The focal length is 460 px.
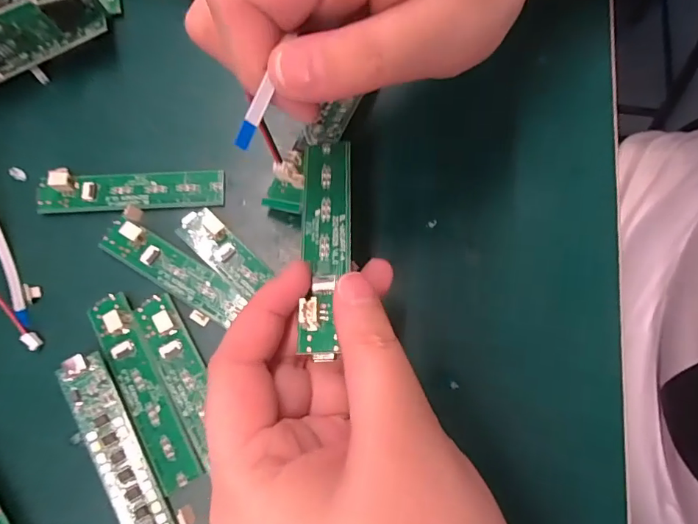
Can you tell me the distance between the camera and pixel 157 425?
18.7cm

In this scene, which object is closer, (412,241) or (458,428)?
(458,428)

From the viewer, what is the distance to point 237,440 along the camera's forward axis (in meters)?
0.12

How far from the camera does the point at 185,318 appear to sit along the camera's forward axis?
0.20 meters

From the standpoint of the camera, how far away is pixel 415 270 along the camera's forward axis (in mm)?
216

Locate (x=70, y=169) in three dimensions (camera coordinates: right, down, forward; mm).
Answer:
(-133, -44, 222)

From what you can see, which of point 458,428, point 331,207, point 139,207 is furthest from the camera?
point 139,207

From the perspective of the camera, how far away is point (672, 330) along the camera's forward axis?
26.2cm

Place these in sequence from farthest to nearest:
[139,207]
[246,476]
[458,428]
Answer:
[139,207]
[458,428]
[246,476]

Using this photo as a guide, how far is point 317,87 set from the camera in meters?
0.12

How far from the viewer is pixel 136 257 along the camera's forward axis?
205 millimetres

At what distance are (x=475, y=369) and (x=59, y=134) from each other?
226mm

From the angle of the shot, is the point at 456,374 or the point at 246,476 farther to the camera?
the point at 456,374

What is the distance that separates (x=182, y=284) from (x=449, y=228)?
0.12 m

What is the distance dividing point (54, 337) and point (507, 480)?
0.20 metres

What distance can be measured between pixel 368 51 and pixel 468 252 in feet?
0.38

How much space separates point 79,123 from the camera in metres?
0.23

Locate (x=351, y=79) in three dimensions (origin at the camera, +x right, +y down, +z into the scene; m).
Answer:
(0.001, -0.050, 0.127)

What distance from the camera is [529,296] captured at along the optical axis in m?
0.21

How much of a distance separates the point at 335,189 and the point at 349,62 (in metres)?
0.06

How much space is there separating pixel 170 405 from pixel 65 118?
0.498ft

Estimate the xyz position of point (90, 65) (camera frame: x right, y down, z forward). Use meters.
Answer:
(-0.133, -0.101, 0.239)

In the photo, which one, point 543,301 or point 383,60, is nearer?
point 383,60
